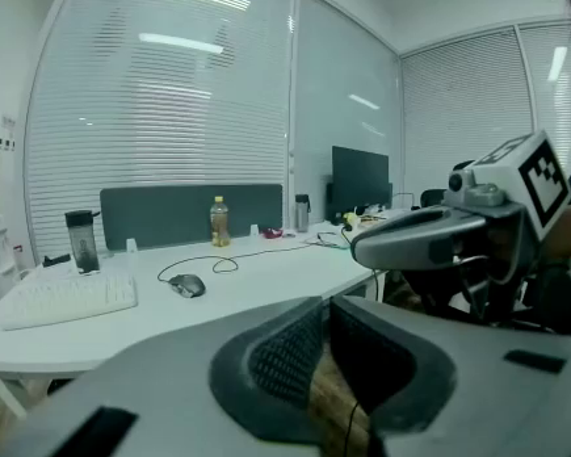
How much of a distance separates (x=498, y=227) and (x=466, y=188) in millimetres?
50

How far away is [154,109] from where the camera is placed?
0.69 meters

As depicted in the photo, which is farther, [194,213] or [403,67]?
[403,67]

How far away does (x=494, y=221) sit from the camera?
0.10 m

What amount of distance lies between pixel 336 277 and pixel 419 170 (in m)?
1.57

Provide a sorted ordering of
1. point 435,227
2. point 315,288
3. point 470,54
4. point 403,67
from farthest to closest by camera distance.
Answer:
point 403,67 > point 470,54 > point 315,288 > point 435,227

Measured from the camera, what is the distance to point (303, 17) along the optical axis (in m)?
0.85

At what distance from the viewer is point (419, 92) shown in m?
1.30

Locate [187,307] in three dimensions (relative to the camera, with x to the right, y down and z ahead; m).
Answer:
(-0.232, 0.188, 0.450)

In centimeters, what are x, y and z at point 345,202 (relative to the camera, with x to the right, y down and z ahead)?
(35.0, -14.6, 110.7)

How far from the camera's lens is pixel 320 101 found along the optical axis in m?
1.06

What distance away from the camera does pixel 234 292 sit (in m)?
0.53

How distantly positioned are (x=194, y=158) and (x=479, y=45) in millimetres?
2269

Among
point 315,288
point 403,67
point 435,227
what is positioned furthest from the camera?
point 403,67

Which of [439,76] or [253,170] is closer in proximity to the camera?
[253,170]

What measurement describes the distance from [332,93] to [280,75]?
15.56 inches

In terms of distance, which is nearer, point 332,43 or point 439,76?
point 332,43

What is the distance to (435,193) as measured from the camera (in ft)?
2.27

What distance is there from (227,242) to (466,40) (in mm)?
2378

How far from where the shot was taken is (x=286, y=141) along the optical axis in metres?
1.02

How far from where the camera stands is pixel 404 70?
4.400ft

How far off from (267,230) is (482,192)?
3.091 feet

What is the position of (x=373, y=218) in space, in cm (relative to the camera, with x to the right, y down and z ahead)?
(58.8, -5.6, 124.3)
